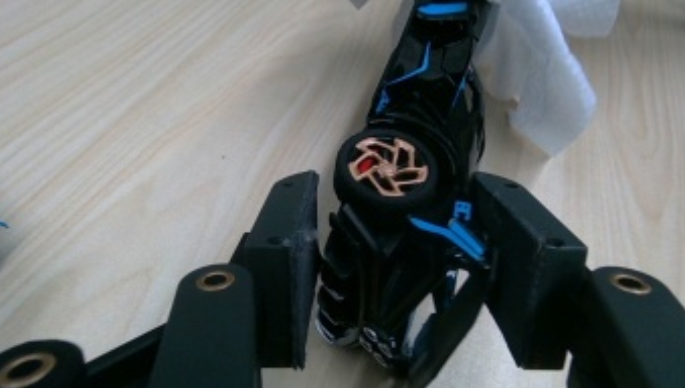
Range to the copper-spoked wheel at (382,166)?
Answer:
0.080 m
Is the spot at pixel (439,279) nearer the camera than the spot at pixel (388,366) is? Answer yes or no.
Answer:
yes
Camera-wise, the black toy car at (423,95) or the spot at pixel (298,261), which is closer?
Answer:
the spot at pixel (298,261)
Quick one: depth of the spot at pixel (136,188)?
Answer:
0.164 m
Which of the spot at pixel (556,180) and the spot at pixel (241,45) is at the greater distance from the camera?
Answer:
the spot at pixel (241,45)
